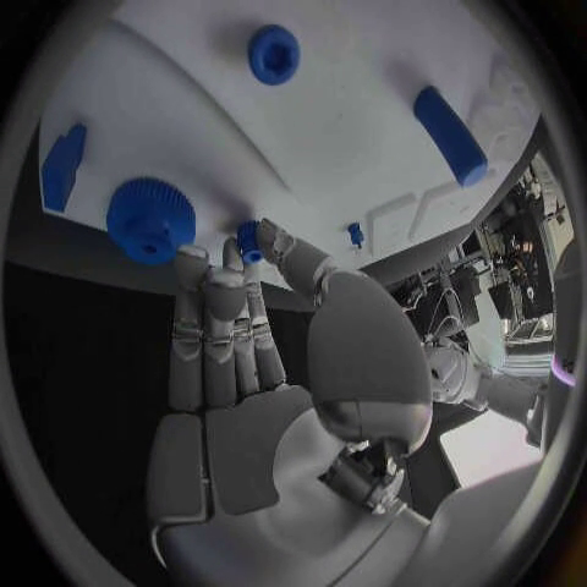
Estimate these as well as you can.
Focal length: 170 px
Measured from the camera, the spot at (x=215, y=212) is 10.4 cm away.
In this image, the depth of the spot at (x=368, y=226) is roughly 16.5 cm.
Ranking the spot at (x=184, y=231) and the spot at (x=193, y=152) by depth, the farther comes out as the spot at (x=184, y=231).
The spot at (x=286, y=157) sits 7.0 cm from the camera.
